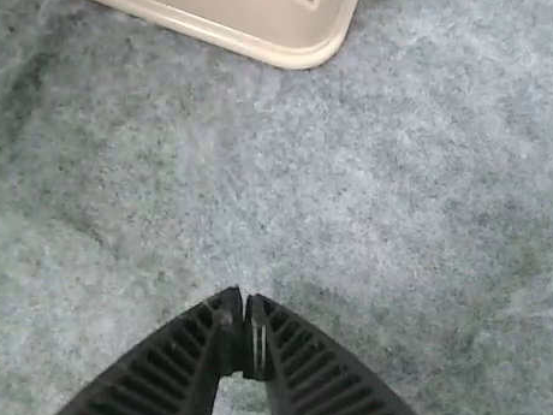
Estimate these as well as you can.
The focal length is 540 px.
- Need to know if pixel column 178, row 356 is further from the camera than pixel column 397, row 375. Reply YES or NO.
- NO.
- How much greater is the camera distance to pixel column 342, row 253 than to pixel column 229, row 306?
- Pixel column 342, row 253 sits 4.4 cm further back.
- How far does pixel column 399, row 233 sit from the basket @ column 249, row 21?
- I'd say 8.2 cm.
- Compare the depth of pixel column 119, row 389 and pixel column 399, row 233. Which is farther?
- Pixel column 399, row 233 is deeper.
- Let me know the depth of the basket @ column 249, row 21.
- Approximately 17.3 cm.
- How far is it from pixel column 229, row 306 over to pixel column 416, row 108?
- ~10.2 cm
